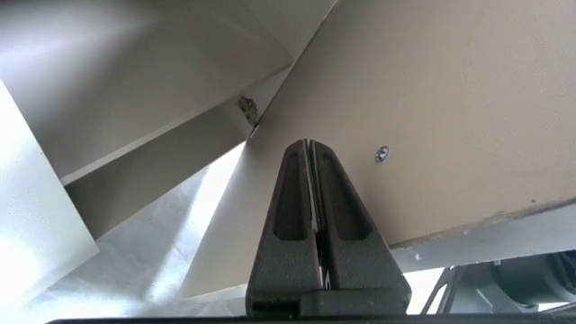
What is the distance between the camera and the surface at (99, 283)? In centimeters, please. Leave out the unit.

58

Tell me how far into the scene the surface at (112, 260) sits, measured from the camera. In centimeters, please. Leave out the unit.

61

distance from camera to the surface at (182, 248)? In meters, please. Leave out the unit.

0.68

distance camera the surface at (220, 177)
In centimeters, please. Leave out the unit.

79

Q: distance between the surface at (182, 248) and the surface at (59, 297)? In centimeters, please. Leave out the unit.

24

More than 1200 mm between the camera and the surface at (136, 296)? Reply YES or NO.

NO.

